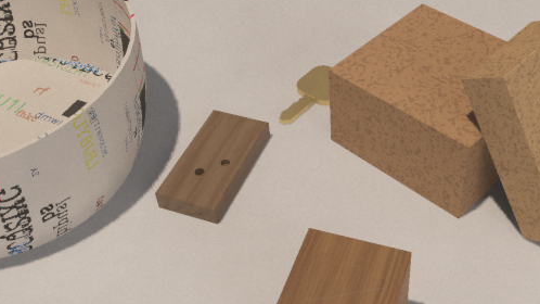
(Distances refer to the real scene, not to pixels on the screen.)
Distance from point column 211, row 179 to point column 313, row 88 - 89 millimetres
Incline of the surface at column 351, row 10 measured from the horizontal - 0 deg
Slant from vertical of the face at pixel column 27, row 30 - 13 deg
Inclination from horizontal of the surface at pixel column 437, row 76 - 0 deg
